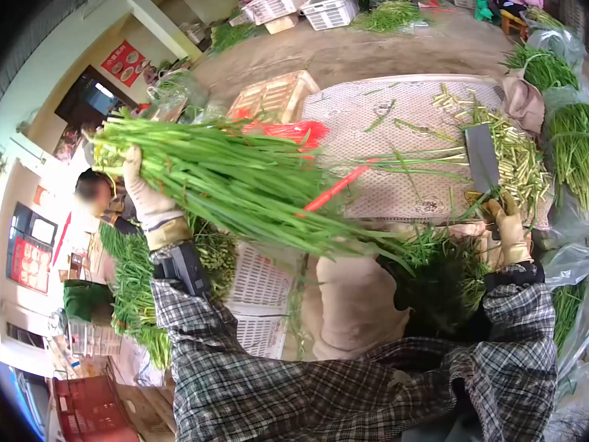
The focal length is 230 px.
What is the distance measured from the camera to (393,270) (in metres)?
0.685

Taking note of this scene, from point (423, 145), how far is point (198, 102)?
205.0cm

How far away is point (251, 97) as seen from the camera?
3.000ft

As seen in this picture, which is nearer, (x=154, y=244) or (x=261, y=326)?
(x=154, y=244)

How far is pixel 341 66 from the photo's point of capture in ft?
4.085

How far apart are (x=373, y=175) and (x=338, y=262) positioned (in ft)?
0.739

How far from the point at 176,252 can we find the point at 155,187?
9.3 cm

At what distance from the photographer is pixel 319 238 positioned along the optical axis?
34.3 centimetres

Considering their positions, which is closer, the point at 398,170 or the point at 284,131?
the point at 398,170

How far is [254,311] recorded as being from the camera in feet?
2.319

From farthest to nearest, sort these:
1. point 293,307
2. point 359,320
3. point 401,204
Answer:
point 293,307 → point 401,204 → point 359,320

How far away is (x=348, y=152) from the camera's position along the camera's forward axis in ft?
1.839

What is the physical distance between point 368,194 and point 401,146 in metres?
0.157

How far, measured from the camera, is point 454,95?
0.470 metres

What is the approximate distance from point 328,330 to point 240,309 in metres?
0.336

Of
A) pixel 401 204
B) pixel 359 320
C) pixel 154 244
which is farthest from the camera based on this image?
pixel 401 204

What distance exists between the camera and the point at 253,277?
700 mm

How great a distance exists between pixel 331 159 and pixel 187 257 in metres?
0.440

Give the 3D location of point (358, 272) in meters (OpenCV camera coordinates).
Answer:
(0.125, 0.101, 0.422)

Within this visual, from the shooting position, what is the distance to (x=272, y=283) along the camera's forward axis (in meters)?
0.787

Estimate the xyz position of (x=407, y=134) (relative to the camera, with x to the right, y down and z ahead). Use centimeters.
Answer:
(28.7, -22.6, 49.8)

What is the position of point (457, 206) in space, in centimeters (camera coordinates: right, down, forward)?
(34.0, -3.3, 38.6)
